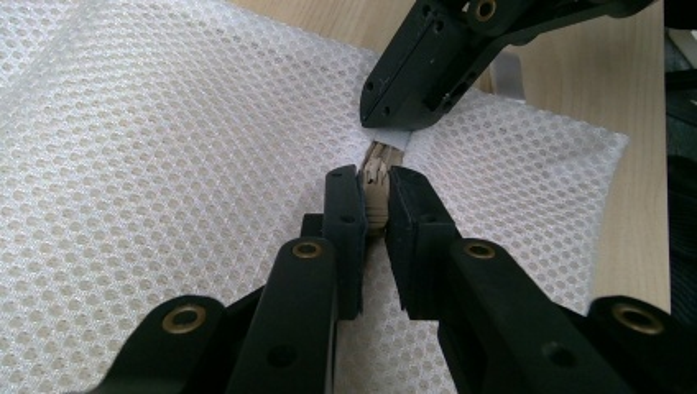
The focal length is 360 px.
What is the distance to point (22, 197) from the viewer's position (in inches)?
4.05

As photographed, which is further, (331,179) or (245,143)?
(245,143)

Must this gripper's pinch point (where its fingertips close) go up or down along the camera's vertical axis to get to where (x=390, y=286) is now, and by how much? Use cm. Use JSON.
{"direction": "down", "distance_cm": 2.5}

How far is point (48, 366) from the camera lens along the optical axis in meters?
0.090

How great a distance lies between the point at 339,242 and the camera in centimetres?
7.4

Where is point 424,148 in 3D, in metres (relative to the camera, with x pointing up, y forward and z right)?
(0.017, 0.128, 0.027)

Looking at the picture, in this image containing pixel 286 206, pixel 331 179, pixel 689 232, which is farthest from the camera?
pixel 689 232

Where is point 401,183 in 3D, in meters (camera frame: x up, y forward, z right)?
(0.004, 0.088, 0.013)

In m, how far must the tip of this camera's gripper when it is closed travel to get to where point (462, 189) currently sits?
0.033

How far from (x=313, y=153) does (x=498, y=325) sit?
0.084m

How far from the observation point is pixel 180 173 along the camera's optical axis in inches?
4.40

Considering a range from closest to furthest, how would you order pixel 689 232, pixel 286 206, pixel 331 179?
1. pixel 331 179
2. pixel 286 206
3. pixel 689 232

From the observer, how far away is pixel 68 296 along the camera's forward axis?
96mm

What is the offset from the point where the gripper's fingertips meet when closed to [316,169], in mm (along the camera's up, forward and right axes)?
(11, 7, -21)

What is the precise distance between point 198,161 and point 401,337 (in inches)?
3.31

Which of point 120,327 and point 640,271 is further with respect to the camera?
point 640,271

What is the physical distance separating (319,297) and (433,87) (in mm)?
71

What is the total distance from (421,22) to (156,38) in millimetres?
94

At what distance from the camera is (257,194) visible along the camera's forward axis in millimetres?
113

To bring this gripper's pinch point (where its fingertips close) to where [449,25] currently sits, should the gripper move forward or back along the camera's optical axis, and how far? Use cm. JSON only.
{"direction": "back", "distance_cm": 2.2}

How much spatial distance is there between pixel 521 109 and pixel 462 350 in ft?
0.354

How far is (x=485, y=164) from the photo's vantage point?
0.129 metres

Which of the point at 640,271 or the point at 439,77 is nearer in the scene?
the point at 439,77

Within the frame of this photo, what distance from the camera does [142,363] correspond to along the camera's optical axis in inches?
2.00

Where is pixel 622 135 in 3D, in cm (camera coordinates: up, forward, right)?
(2.5, 14.1, 10.9)

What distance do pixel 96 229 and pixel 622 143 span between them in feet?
0.614

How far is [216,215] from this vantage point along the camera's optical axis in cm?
10.9
